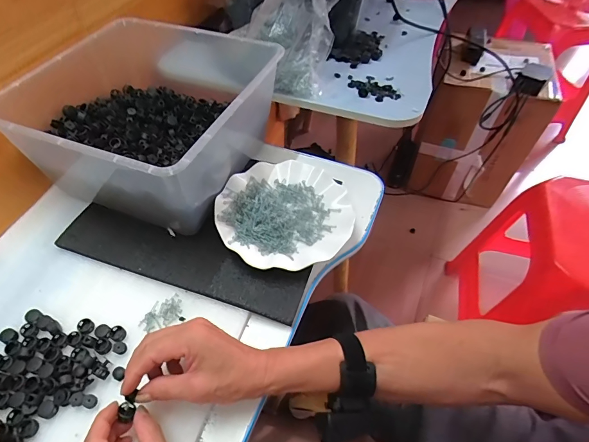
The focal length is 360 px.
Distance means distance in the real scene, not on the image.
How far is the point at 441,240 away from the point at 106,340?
1209 millimetres

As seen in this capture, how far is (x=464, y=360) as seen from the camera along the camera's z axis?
34.7 centimetres

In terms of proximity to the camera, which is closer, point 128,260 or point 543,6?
point 128,260

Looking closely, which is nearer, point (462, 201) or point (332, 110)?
point (332, 110)

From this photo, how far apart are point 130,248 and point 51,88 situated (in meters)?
0.263

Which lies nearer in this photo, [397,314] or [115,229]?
[115,229]

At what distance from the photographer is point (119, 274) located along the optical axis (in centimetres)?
45.4

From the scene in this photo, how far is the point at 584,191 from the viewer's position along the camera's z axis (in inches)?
32.76

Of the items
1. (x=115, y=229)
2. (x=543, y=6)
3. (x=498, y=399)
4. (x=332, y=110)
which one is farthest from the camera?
(x=543, y=6)

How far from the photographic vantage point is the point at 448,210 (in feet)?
4.575

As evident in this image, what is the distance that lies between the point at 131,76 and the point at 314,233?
0.438 metres

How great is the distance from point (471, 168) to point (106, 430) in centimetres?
130.2

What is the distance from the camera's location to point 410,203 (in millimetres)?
1335

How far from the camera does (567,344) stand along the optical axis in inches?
12.04

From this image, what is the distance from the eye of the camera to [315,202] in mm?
524

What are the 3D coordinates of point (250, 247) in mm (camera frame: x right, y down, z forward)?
(-56, 35, 456)

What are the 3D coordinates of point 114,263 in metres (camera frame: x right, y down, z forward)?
(-0.239, 0.057, 0.459)

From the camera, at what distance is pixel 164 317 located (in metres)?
0.414

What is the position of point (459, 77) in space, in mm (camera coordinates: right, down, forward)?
(484, -418, 1132)

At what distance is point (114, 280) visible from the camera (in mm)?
448

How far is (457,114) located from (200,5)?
2.676ft

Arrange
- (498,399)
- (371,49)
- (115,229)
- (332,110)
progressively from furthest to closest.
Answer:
(371,49)
(332,110)
(115,229)
(498,399)

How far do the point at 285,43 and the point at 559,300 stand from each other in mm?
713
